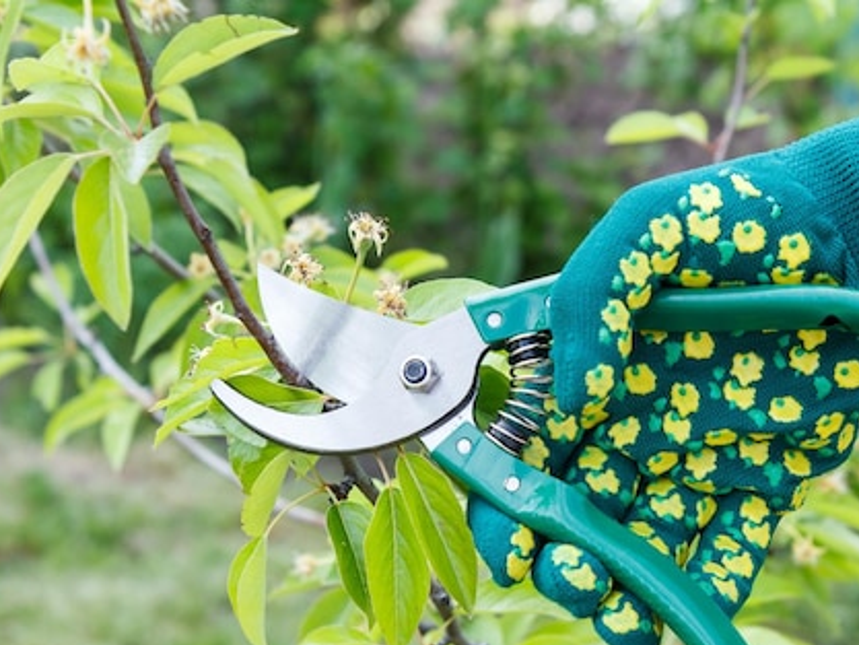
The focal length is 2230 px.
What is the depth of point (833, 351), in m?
0.630
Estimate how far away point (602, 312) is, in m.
0.597
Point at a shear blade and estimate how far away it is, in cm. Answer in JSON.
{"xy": [380, 390], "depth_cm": 61.8}
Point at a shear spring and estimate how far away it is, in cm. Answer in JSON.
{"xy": [524, 392], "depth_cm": 63.0}
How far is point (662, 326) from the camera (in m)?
0.621
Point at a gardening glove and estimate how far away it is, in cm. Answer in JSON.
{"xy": [752, 388], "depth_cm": 63.3}
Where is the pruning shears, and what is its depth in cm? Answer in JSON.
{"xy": [491, 466], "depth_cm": 61.8}
